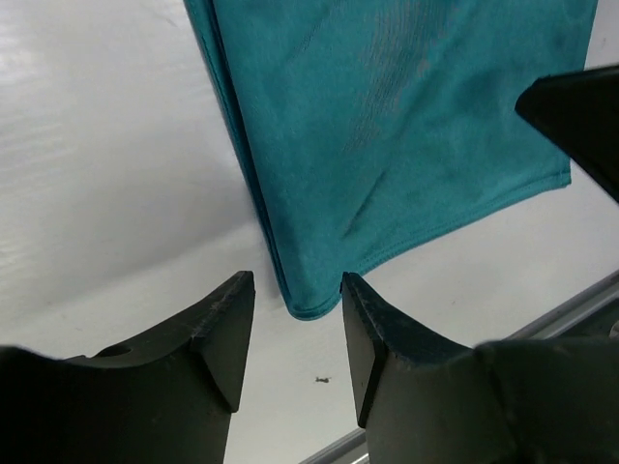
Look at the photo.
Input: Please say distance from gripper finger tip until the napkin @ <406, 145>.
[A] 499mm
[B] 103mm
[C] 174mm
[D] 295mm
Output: B
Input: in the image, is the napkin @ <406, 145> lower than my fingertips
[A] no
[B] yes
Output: A
